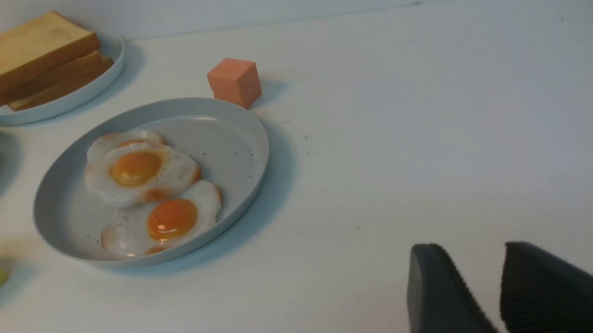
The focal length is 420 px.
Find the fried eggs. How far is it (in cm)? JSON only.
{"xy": [139, 170], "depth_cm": 36.6}
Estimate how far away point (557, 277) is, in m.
0.097
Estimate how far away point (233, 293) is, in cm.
29.0
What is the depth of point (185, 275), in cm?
30.4
